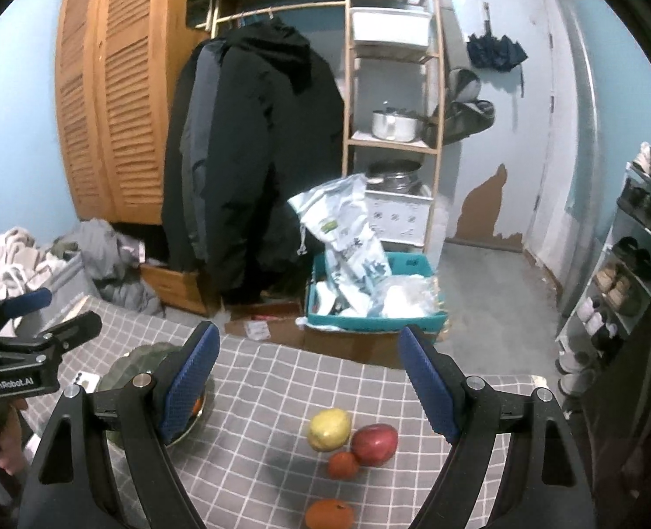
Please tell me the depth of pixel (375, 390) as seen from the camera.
43.9 cm

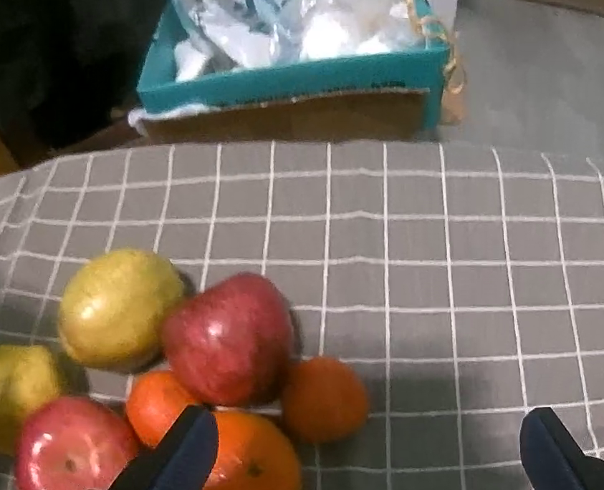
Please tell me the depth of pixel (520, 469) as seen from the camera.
19.7 cm

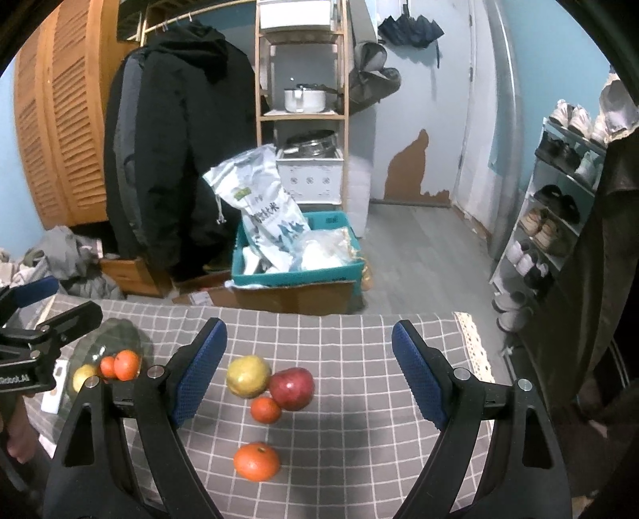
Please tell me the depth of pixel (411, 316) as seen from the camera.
45.8 cm

